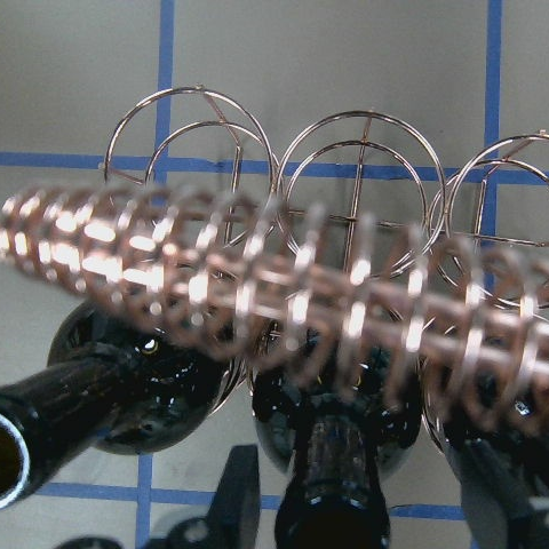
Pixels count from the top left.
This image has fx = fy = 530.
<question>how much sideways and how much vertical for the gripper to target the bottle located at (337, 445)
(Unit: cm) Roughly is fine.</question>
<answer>1 cm left; 1 cm up</answer>
